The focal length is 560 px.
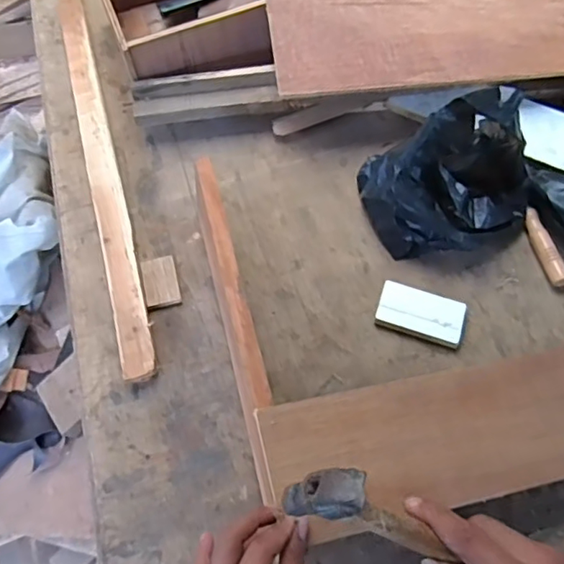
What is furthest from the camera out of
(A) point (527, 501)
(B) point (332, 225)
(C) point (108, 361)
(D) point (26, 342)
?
(D) point (26, 342)

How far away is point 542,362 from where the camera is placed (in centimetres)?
57.3

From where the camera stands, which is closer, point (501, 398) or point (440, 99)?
point (501, 398)

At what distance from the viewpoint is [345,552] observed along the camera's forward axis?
22.30 inches

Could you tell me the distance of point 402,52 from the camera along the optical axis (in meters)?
0.748

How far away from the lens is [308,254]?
73.0 cm

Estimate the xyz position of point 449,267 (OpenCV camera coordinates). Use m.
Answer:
(0.217, -0.018, 0.720)

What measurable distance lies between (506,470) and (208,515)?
302mm

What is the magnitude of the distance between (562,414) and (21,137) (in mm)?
1019

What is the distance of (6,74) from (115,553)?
1.207m

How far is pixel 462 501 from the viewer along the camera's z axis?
50.2cm

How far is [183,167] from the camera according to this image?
795 millimetres

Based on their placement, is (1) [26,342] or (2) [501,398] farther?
(1) [26,342]

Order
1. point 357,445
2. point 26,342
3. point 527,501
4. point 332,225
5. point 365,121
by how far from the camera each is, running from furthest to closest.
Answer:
1. point 26,342
2. point 365,121
3. point 332,225
4. point 527,501
5. point 357,445

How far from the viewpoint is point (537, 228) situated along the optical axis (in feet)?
2.360

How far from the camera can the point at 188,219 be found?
757mm

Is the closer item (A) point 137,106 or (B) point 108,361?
(B) point 108,361

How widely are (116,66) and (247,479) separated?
67.6 cm

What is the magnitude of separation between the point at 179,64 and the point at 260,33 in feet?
0.412

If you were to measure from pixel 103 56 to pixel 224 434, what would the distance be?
64.2 centimetres

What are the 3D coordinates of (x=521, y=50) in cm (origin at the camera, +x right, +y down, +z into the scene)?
(32.6, -31.4, 75.5)

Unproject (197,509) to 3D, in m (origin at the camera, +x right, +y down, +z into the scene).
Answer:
(-0.090, 0.241, 0.588)

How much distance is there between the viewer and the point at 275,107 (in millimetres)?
785
